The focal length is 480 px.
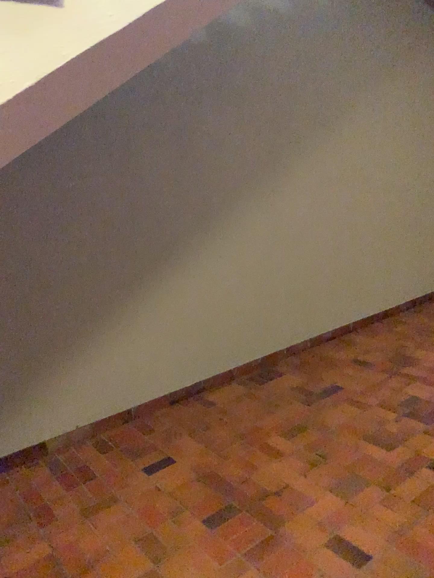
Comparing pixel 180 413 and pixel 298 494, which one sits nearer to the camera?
pixel 298 494

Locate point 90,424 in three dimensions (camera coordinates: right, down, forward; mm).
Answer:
(-857, 969, 3305)

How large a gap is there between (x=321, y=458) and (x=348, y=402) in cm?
71

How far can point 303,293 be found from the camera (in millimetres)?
4383

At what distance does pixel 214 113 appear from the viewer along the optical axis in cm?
360

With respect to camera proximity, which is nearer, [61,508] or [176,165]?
[61,508]

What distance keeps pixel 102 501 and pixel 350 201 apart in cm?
341

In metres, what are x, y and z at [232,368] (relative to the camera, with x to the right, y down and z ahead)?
(0.14, 0.71, 4.02)

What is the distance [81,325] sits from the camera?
3168 millimetres

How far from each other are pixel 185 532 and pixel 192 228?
2073mm

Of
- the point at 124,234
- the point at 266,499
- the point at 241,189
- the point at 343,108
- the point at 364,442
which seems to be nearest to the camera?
the point at 266,499

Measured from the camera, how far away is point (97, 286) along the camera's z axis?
3.20 meters

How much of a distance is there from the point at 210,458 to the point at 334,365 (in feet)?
5.08

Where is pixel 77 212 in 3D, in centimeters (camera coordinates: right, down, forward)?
(-88, -45, 306)

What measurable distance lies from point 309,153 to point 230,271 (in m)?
1.30

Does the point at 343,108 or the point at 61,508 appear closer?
the point at 61,508

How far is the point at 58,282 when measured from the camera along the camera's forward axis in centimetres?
304

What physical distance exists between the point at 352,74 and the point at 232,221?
1.92m

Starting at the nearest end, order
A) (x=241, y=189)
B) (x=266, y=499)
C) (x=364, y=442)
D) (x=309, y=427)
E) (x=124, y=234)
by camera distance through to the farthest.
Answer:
(x=266, y=499) → (x=364, y=442) → (x=309, y=427) → (x=124, y=234) → (x=241, y=189)

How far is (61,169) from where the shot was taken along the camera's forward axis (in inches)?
117

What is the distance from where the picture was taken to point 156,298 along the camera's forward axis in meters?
3.49

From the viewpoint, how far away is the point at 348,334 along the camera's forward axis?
4.66 metres

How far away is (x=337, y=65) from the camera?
4297 mm
